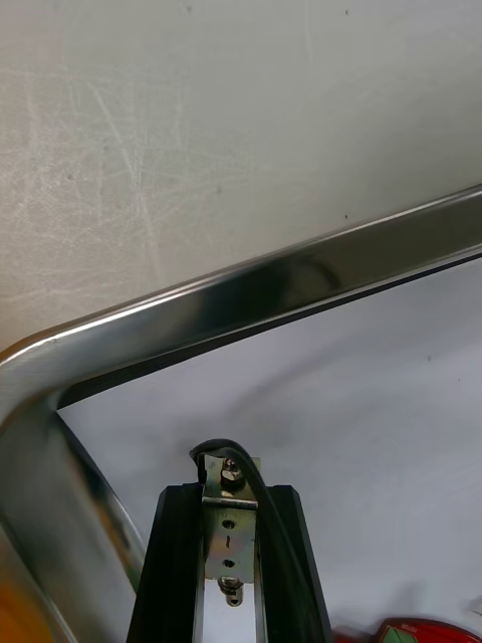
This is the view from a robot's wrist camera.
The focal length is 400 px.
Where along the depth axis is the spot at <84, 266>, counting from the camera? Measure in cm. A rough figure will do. The camera is 11 cm from the spot at <84, 266>.
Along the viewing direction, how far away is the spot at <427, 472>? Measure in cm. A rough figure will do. 12 cm from the camera.
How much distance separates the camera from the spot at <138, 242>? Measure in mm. 107 mm or so.
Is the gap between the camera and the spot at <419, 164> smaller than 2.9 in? no
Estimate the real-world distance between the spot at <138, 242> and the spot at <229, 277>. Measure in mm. roughly 40 mm
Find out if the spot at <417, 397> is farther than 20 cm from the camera no
